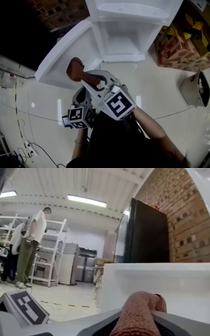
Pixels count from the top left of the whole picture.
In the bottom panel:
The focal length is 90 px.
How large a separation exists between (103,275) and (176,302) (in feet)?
0.635

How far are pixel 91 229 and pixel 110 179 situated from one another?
100.93 inches

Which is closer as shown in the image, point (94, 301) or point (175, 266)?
point (175, 266)

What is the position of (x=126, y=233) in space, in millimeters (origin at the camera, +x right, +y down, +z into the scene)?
(149, -135, 635)

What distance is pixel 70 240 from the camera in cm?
443.8

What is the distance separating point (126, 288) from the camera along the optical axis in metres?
0.218

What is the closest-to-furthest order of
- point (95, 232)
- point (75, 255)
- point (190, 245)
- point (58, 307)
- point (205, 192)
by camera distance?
point (205, 192), point (190, 245), point (58, 307), point (75, 255), point (95, 232)

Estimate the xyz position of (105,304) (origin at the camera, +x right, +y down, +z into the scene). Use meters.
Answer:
(-0.006, 0.130, 0.209)

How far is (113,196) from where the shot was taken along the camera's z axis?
9.671 ft

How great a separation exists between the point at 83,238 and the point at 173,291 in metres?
4.575

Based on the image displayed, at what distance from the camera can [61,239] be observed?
9.659ft

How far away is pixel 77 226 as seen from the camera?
15.159 ft

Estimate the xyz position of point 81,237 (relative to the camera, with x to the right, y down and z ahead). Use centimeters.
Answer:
(-112.6, -71.2, 451.3)

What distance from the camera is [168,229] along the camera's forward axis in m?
0.726

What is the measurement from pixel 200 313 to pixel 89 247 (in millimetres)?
4458

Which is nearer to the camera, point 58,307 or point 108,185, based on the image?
point 58,307

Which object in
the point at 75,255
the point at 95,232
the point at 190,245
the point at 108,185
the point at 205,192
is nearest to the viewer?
the point at 205,192

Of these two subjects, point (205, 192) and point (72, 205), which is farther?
point (72, 205)

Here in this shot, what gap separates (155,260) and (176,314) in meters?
0.537

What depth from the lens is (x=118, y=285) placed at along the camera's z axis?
8.56 inches

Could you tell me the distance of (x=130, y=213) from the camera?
68.7 cm

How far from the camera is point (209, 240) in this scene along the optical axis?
30.9cm

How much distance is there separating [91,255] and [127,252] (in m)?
4.038
